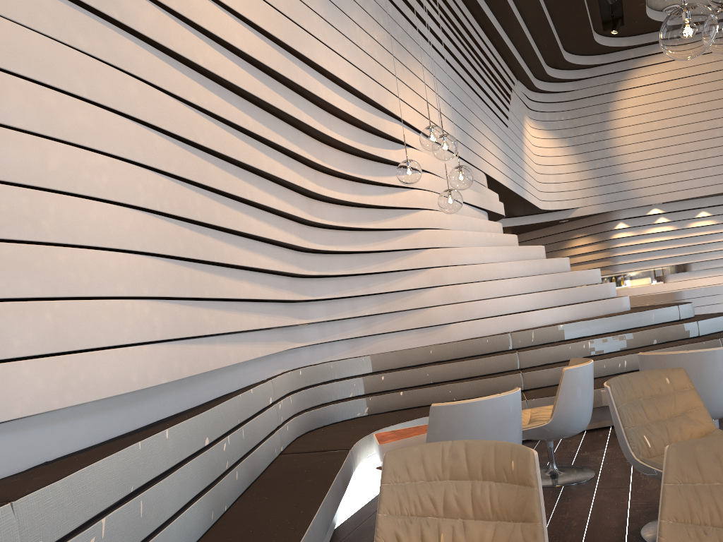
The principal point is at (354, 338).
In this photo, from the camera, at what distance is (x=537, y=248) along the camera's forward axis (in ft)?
23.5

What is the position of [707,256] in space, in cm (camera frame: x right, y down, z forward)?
(756, -175, 1333)

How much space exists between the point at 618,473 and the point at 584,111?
1055 centimetres

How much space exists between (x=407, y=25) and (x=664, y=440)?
14.5 feet

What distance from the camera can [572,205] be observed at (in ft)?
41.7

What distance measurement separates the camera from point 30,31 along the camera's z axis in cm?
205

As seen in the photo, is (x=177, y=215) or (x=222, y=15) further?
(x=222, y=15)

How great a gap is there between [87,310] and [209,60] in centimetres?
152

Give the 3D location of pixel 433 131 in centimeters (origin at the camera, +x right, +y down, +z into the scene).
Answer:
(52, -136, 408)

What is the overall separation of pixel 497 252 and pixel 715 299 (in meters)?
8.21

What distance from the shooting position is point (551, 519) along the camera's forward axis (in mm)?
3425

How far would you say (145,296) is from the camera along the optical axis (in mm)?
2486

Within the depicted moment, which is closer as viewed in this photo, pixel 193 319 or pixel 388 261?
pixel 193 319

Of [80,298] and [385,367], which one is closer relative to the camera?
[80,298]

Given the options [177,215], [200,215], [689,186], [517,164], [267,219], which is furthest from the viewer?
[689,186]

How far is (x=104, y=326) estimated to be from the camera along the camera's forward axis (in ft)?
7.30

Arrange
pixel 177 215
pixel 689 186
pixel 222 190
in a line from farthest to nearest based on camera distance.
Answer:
pixel 689 186 → pixel 222 190 → pixel 177 215

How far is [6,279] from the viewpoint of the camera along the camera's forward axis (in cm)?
187

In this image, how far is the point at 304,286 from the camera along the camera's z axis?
4.82 meters

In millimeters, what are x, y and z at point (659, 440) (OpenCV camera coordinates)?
(1526, 512, 3110)

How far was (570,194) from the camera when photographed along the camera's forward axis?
1271cm

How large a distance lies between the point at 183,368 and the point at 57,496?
1.08m

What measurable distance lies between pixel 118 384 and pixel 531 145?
444 inches
